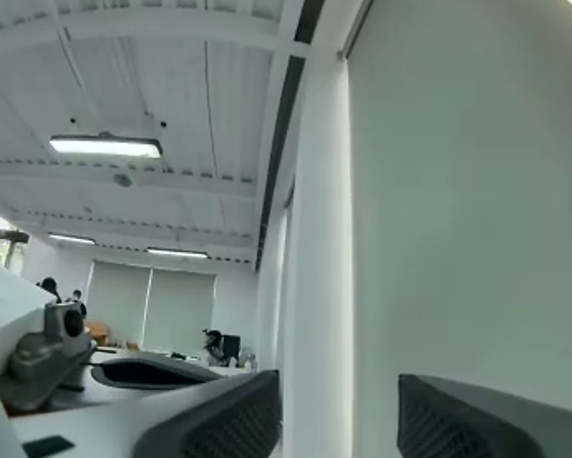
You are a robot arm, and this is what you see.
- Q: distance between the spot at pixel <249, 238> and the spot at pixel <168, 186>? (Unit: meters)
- About 1.968 m
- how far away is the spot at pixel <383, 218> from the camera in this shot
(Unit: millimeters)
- About 575 mm
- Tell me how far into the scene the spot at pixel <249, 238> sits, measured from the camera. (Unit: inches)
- About 178.7 in
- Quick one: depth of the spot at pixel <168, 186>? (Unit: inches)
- About 110.5 in
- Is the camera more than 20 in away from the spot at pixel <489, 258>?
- No
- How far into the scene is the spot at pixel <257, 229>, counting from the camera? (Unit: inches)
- About 144.3 in
